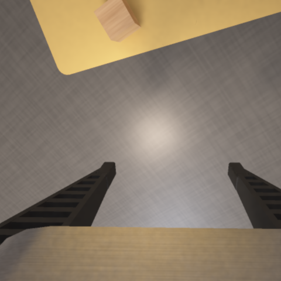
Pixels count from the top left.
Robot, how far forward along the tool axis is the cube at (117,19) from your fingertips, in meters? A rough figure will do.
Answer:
Approx. 0.08m
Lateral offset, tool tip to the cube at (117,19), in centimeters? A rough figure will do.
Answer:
Left: 5cm
